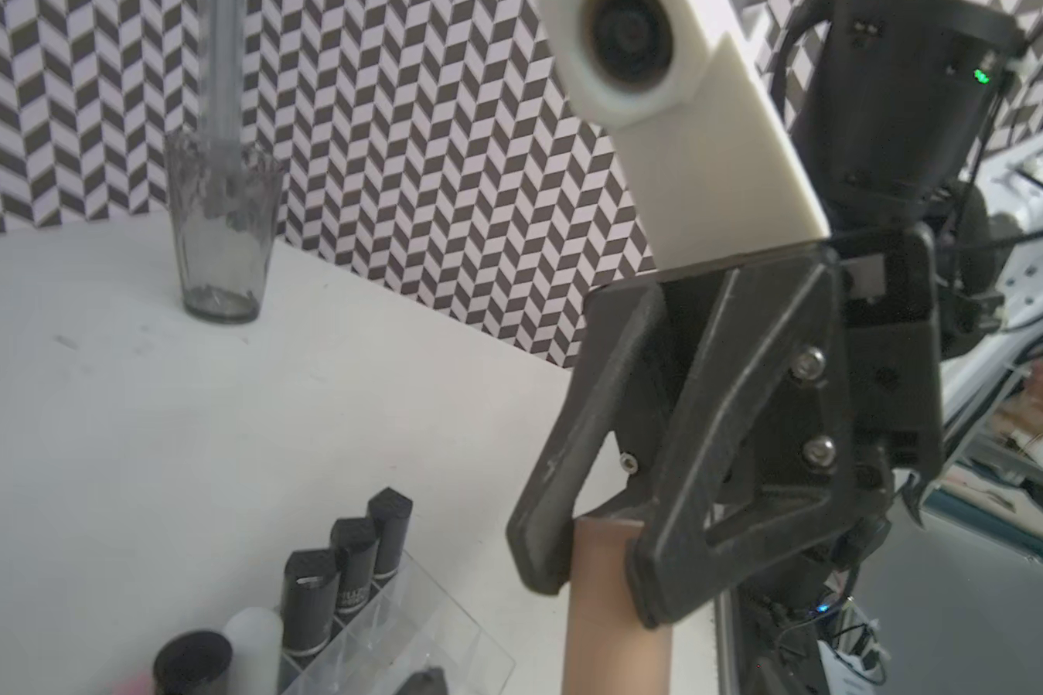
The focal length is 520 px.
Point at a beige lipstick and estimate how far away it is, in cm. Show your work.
Pixel: (611, 660)
Edge pixels: (563, 667), (671, 672)
Apparent size = sqrt((671 - 563)**2 + (672 - 667)**2) = 108 px
True size ~ 2.0 cm
Distance = focal length * true size / apparent size = 520 * 2.0 / 108 = 9.6 cm
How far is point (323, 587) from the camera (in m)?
0.221
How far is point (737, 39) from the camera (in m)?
0.116
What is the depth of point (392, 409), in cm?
47.8
